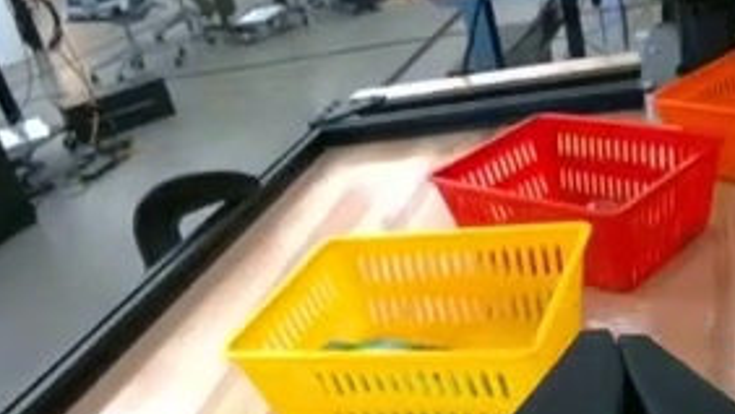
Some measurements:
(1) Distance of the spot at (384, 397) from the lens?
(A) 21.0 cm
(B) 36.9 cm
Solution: B
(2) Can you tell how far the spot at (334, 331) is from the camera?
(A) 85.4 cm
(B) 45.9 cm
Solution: B
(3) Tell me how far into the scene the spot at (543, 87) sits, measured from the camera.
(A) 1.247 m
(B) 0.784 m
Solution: B
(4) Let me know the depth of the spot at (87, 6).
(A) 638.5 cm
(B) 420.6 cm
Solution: B
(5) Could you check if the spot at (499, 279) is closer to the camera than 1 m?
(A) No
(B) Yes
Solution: B
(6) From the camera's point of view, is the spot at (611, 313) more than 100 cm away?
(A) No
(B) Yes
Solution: A
